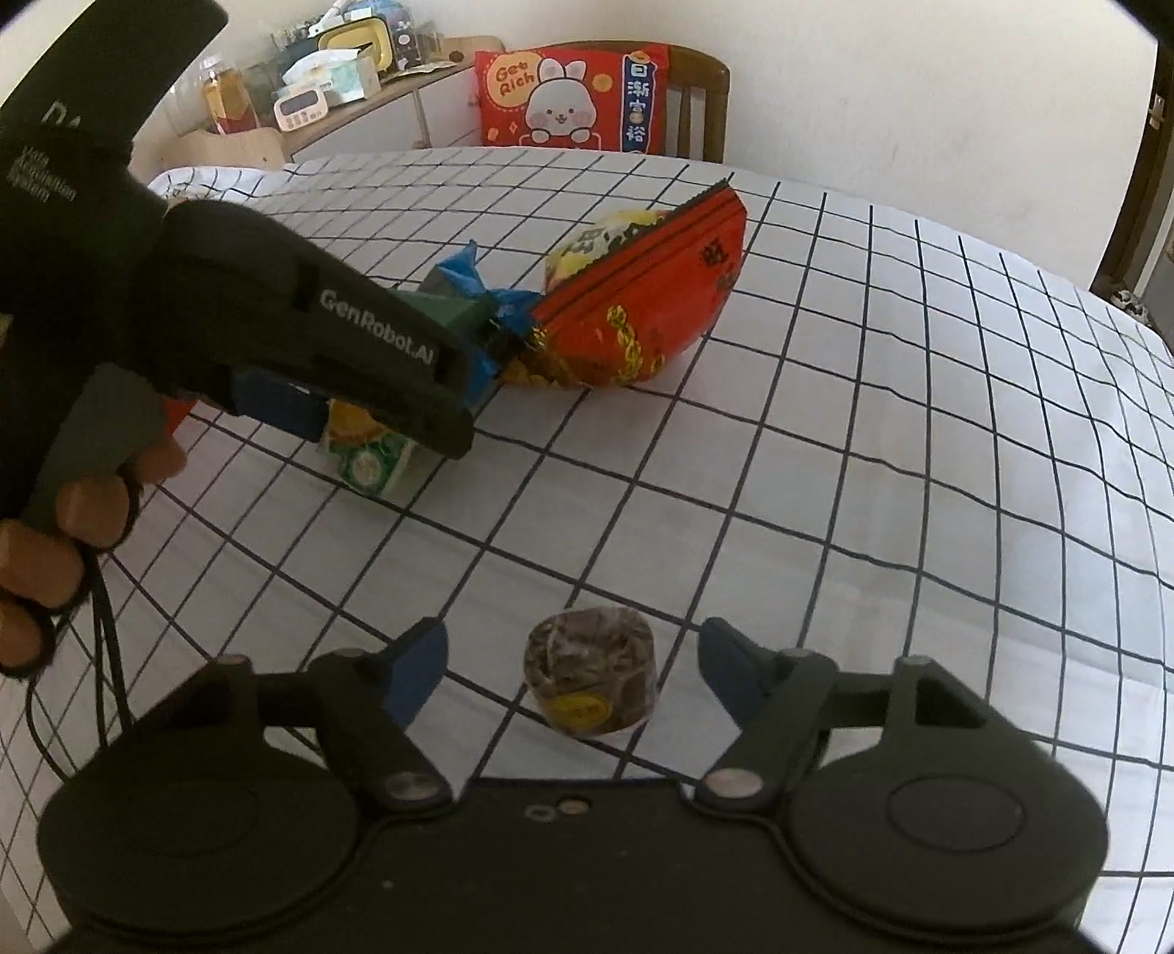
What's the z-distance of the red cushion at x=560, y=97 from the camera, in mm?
Somewhere near 768mm.
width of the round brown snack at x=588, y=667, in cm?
Somewhere near 3.2cm.
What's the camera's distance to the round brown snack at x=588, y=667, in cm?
It's about 12.6cm away.
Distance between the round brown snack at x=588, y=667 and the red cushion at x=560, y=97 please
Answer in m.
~0.983m
